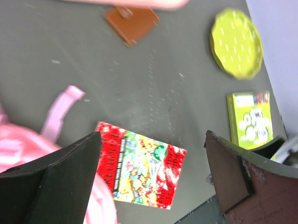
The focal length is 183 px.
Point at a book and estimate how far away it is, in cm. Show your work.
Location: (139, 170)
Edge pixels: (124, 202), (142, 135)
Size in pixels = sqrt((142 - 124)^2 + (202 - 135)^2) = 69 px
Actual size ≈ 13.1 cm
Distance = focal length * actual size / size in pixels = 183 * 13.1 / 69 = 34.7 cm
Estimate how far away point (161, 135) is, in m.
0.412
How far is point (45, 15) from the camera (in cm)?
33.5
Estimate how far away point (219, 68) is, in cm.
50.1
